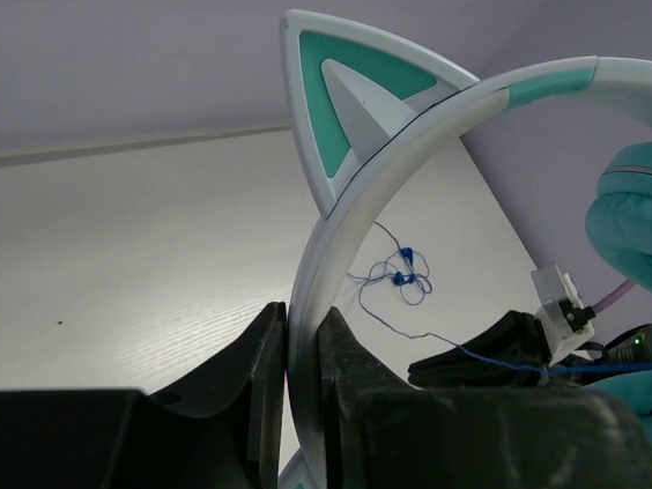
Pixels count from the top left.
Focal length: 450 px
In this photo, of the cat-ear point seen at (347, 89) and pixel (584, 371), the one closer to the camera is the cat-ear point seen at (347, 89).
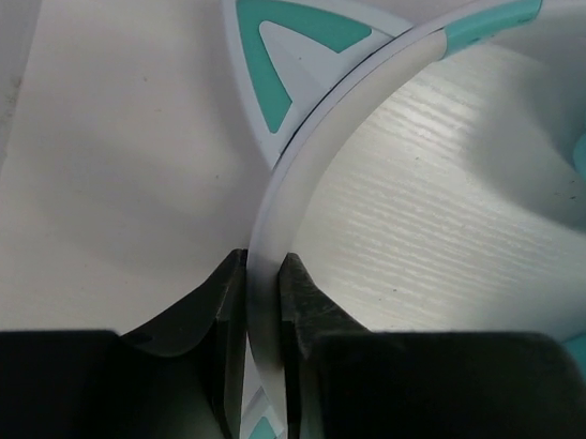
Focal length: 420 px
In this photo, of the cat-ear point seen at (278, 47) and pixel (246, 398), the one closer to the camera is the cat-ear point seen at (278, 47).
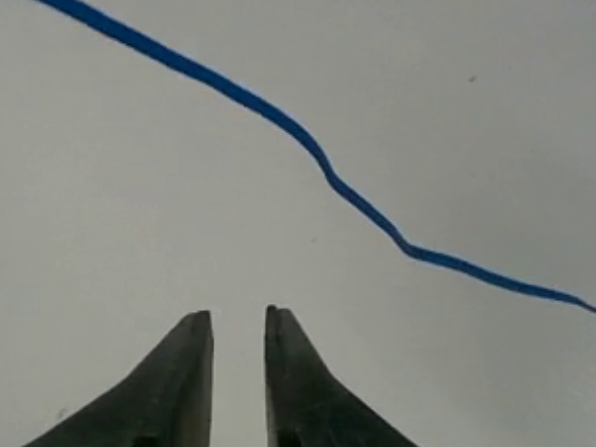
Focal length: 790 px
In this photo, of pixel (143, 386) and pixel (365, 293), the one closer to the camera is pixel (143, 386).
